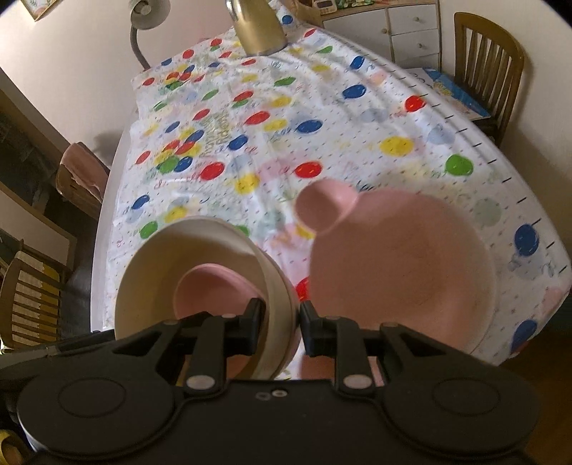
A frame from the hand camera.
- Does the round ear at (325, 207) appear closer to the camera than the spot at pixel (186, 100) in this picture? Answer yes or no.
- Yes.
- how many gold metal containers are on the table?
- just one
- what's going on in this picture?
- a black gripper is at a cream bowl with something pink inside, next to a pink plate on a table with a colorful spotted tablecloth.
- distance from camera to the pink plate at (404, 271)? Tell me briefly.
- The pink plate at (404, 271) sits 25.8 centimetres from the camera.
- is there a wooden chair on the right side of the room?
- yes, there is
